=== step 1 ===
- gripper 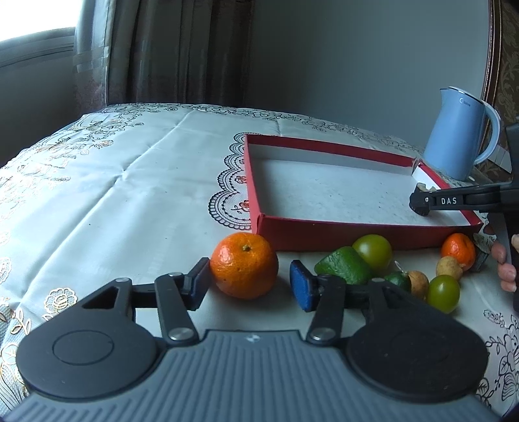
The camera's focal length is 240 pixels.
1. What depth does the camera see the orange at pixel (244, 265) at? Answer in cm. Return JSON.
{"result_cm": 13.1}
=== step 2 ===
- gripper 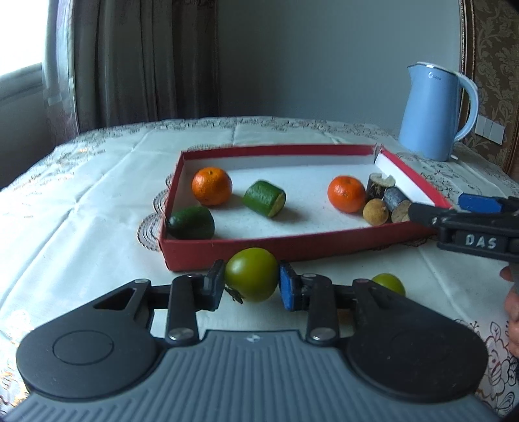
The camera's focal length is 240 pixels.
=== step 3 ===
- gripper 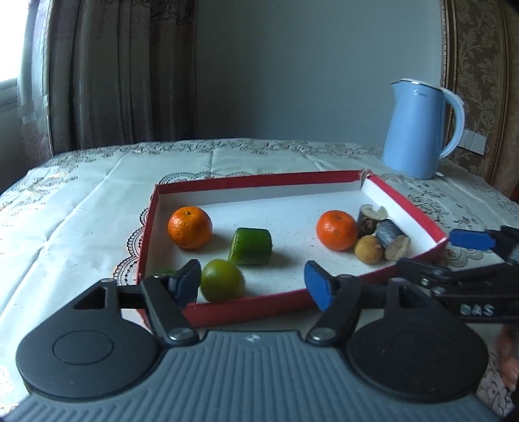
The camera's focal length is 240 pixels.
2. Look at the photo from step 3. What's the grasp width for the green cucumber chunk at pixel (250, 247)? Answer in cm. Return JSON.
{"result_cm": 3.6}
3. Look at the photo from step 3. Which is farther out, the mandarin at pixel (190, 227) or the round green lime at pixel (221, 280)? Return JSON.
{"result": "mandarin"}
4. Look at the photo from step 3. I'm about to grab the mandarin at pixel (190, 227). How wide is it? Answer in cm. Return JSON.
{"result_cm": 4.3}
